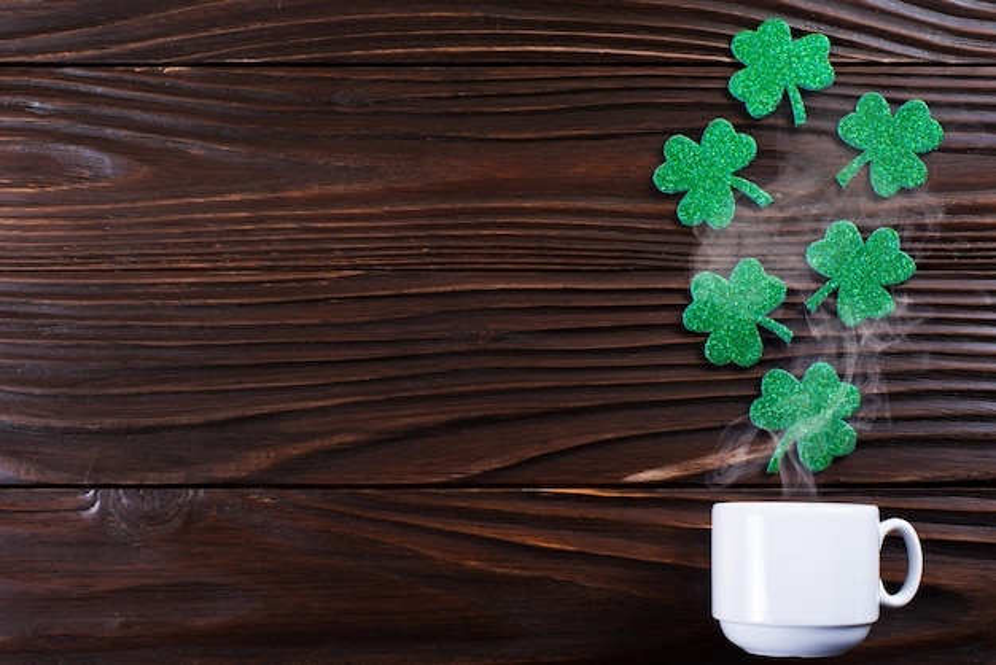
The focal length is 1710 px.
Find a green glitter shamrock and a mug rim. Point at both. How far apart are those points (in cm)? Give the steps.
Green glitter shamrock: at (708, 174), depth ~ 85.2 cm
Mug rim: at (796, 505), depth ~ 78.0 cm
Gap across the image ~ 16.1 cm
Depth gap = 85.2 - 78.0 = 7.2 cm
Straight-line distance = sqrt(gap across the image**2 + depth gap**2) = sqrt(16.1**2 + 7.2**2) = 17.6 cm
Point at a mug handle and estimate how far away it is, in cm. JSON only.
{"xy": [910, 562], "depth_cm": 80.2}
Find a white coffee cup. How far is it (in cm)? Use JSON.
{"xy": [804, 575], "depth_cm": 77.2}
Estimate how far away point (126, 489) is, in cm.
84.4
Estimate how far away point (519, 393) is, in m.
0.85
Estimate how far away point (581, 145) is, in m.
0.86
